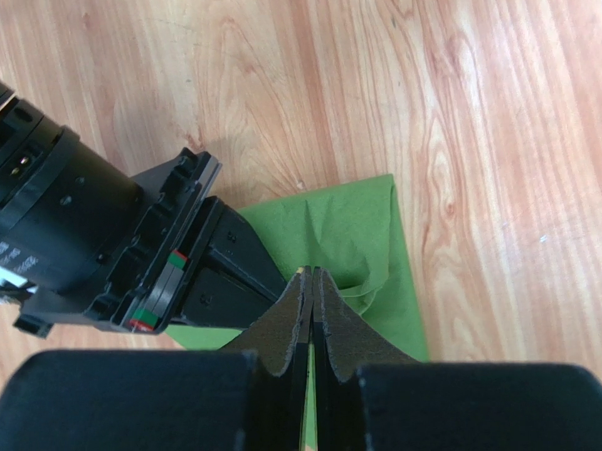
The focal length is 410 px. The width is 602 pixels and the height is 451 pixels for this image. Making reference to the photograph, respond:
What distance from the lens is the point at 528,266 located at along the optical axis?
0.180 metres

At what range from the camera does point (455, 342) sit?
0.642 feet

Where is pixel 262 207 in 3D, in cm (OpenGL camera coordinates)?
(-2.1, 1.0, -22.1)

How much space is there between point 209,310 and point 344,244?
0.252 ft

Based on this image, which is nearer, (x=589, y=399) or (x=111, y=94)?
(x=589, y=399)

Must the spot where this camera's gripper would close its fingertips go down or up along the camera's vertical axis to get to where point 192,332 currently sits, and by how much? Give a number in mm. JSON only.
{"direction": "down", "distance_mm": 47}

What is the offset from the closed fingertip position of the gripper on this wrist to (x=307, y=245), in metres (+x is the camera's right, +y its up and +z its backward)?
(-0.001, 0.010, -0.063)

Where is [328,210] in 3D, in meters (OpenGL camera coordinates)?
(0.014, 0.008, -0.208)

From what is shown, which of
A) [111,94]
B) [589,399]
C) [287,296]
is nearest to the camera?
[589,399]

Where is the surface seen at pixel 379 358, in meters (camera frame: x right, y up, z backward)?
(0.014, -0.025, -0.074)

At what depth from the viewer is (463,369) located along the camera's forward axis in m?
0.032

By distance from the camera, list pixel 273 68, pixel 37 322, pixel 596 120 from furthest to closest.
1. pixel 273 68
2. pixel 37 322
3. pixel 596 120

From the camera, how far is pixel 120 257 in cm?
15.3

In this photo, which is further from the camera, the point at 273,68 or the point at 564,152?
the point at 273,68

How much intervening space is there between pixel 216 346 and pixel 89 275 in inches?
4.42

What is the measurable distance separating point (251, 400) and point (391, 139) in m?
0.178

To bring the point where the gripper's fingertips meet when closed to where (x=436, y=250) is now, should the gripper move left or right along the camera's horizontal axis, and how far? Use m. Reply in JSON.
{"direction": "right", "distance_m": 0.061}

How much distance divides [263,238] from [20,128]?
4.57 inches

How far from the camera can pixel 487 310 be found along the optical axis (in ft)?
0.618

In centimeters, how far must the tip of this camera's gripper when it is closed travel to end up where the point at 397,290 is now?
7.0

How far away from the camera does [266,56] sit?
0.705ft

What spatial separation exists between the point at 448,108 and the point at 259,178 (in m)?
0.104

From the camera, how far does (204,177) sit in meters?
0.174

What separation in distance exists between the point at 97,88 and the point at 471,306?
25.6 centimetres

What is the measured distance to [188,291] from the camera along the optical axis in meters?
0.157

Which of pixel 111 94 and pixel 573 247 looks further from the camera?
pixel 111 94

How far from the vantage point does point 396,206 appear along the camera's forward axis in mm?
198
